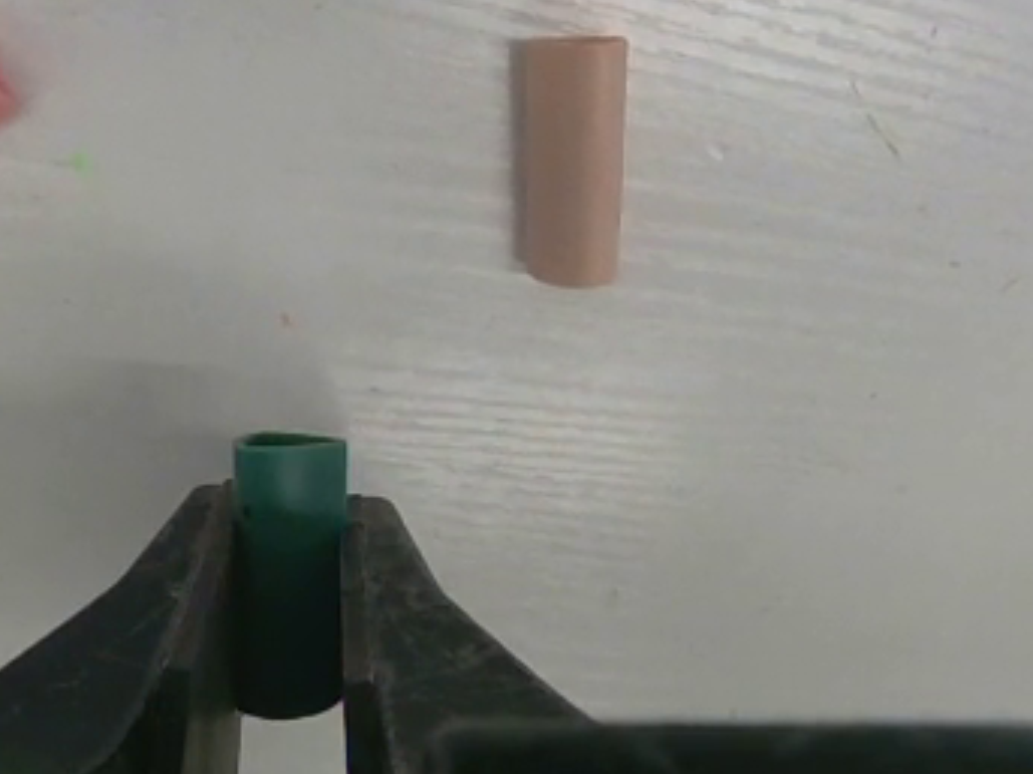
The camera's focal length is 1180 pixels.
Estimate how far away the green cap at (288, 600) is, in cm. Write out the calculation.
True size ≈ 3.2 cm
Endpoints: (286, 718), (291, 435)
Size in the image = √((291 − 286)² + (718 − 435)²) = 283 px
Distance = focal length × true size ÷ size in the image = 1180 × 3.2 ÷ 283 = 13.3 cm
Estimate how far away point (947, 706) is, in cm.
19.2
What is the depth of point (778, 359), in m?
0.17
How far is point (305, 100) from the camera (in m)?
0.15
